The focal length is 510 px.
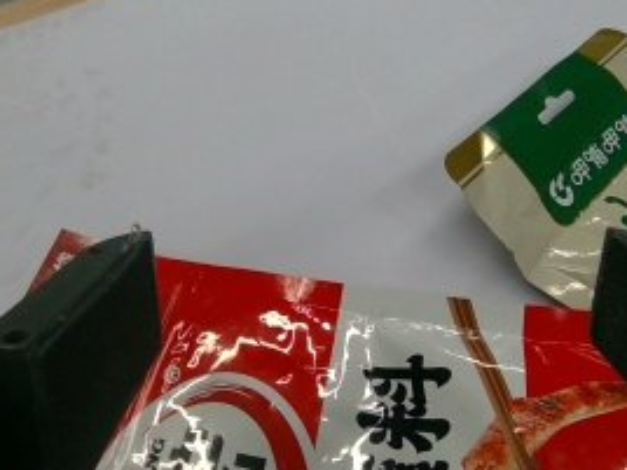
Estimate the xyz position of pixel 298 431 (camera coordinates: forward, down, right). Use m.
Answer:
(0.149, 0.057, -0.004)

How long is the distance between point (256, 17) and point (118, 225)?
165 mm

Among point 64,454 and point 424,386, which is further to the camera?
point 424,386

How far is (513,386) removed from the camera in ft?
0.46

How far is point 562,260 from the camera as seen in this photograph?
0.579 ft

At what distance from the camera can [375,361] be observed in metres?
0.16

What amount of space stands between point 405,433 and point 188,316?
3.10 inches

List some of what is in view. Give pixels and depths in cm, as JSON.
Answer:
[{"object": "red packet", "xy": [352, 412], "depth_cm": 15.0}]

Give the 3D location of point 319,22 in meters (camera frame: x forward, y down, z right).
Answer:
(0.299, -0.127, 0.004)

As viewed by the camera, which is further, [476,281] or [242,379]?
[476,281]

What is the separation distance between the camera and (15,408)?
0.06 m

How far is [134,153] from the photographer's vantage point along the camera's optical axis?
247 mm

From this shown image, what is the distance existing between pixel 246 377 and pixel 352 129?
129 millimetres

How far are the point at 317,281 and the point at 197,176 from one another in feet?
0.30

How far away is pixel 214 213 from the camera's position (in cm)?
21.8

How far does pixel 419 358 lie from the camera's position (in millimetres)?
154

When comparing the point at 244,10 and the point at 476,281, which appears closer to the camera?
the point at 476,281

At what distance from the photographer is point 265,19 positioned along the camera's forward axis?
30.7cm
